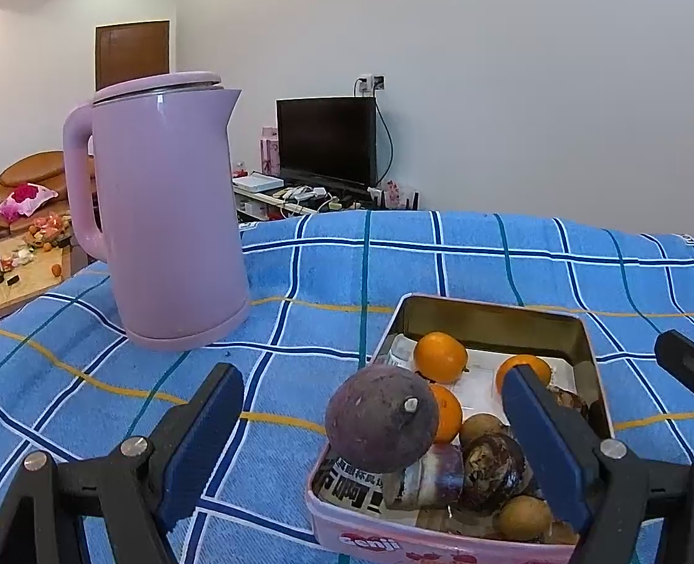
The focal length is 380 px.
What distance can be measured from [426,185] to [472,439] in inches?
65.56

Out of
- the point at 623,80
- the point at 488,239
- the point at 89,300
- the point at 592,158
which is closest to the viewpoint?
the point at 89,300

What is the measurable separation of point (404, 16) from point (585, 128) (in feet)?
3.253

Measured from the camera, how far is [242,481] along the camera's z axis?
0.638 ft

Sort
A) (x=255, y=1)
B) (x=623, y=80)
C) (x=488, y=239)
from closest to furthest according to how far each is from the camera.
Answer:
(x=488, y=239)
(x=623, y=80)
(x=255, y=1)

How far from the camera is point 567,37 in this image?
1.016 meters

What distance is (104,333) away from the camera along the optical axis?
31.8 centimetres

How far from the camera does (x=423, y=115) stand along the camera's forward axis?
1.613 m

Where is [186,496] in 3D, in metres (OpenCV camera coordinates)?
(-0.038, 0.050, 0.074)

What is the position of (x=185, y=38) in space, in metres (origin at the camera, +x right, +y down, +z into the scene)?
(-1.752, -2.520, 3.179)

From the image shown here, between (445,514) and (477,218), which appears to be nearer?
(445,514)

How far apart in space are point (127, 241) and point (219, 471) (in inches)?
7.57

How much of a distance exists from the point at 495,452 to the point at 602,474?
0.115m

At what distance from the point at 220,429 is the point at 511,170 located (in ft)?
5.107

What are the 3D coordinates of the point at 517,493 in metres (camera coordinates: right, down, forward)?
(0.085, 0.110, 0.160)

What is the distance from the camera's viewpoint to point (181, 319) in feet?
1.006

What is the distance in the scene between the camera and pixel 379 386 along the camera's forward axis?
0.512ft

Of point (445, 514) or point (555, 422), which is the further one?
point (445, 514)

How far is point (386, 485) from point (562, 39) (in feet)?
4.989

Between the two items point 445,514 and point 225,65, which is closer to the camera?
point 445,514

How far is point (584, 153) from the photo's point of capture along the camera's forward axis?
3.782 ft

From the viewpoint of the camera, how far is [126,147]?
24.3 cm

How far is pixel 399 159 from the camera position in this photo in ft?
5.916
